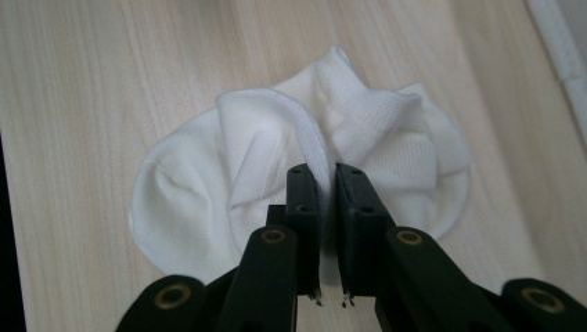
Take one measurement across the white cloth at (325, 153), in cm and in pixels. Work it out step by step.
Physical span ≈ 14.8 cm
Opposite edges: (133, 192), (455, 127)
Span in the image = √((455 − 133)² + (192 − 127)²) = 328 px
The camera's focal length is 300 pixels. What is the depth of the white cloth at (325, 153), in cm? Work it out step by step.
Distance = focal length × physical span / span in the image = 300 × 14.8 / 328 = 13.5 cm
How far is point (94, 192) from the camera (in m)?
0.152
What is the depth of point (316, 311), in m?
0.130
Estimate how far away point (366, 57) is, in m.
0.153
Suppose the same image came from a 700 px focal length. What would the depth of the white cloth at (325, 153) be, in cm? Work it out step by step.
Distance = focal length × physical span / span in the image = 700 × 14.8 / 328 = 31.6 cm
